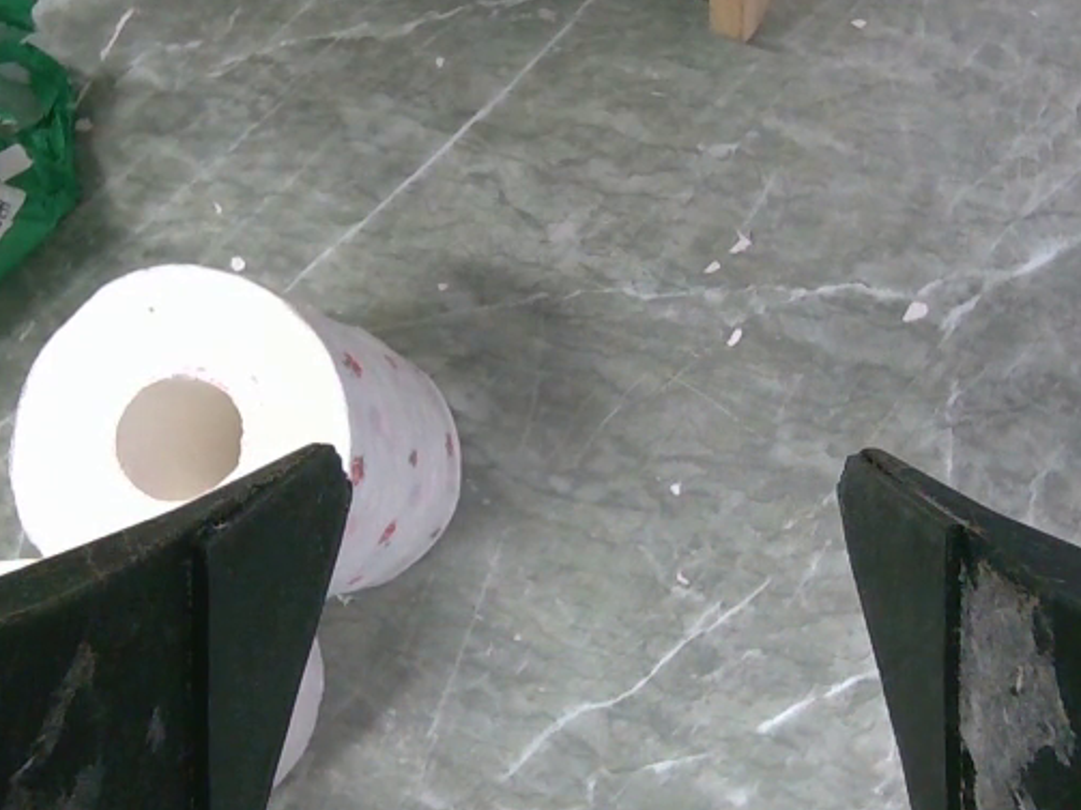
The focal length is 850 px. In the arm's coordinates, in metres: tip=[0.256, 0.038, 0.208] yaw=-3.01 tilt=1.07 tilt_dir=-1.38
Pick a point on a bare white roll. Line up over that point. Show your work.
Bare white roll: at (185, 377)
Going straight down, the gripper lands at: (670, 489)
Gap right in the picture ≈ -0.140 m
Gap up in the picture ≈ 0.030 m
Picture right, in the arm's axes = (cos(yaw), sin(yaw)) = (cos(-3.01), sin(-3.01)) = (-0.991, -0.131)
Picture up, in the arm's axes = (-sin(yaw), cos(yaw)) = (0.131, -0.991)
Move = gap right · picture right + gap up · picture up = -0.140 · (-0.991, -0.131) + 0.030 · (0.131, -0.991) = (0.143, -0.011) m
New position = tip + move = (0.256, 0.038) + (0.143, -0.011) = (0.399, 0.027) m
Length of the move = √(0.143² + (-0.011)²) = 0.143 m
Lined up before moving (within 0.02 m)? 0.143 ≥ 0.02, so no
